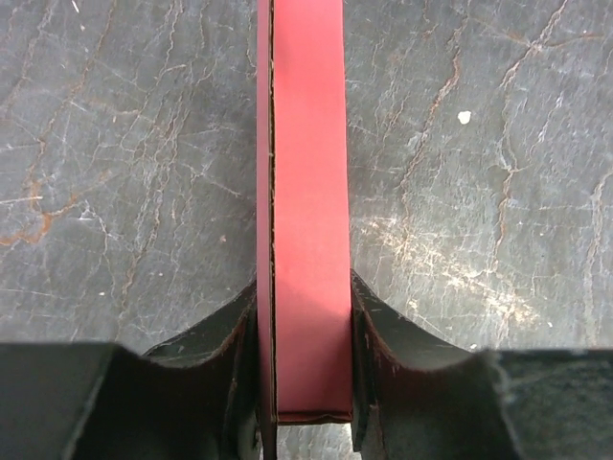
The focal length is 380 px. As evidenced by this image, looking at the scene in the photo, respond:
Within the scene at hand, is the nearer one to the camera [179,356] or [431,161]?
[179,356]

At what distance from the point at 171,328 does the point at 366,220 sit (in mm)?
106

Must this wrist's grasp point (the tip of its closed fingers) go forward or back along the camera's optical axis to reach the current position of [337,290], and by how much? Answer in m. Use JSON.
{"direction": "back", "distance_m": 0.048}

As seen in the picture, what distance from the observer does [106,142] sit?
0.612ft

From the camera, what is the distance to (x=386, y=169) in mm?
187

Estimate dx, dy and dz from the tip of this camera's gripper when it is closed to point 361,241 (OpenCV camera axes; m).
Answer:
(0.026, -0.015, 0.033)

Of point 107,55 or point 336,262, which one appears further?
point 107,55

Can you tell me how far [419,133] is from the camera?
0.19m

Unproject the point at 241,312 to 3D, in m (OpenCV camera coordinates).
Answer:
(-0.019, 0.022, 0.100)

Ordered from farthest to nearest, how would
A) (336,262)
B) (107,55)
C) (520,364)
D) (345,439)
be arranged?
(107,55) → (345,439) → (336,262) → (520,364)

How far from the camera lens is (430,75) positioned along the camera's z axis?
0.19m

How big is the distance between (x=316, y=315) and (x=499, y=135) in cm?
14.9

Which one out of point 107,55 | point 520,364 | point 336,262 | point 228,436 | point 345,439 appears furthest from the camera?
point 107,55

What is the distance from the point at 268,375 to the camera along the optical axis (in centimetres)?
9.4

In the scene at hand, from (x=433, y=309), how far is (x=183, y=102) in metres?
0.16

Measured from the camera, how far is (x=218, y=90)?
191mm

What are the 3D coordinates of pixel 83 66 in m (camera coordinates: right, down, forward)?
(-0.118, -0.085, 0.191)

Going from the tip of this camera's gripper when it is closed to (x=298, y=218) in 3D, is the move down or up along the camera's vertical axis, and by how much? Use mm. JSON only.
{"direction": "up", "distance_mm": 23}

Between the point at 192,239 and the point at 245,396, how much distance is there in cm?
11.3

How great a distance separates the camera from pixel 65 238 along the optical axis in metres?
0.18

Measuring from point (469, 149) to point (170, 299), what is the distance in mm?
164

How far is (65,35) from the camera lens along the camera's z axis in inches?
7.61

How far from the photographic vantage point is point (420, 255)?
182 millimetres

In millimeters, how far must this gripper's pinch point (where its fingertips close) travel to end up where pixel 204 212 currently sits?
67

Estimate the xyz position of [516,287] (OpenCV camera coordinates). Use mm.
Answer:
(99, 28, 181)

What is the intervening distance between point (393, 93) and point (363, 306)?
0.13 m
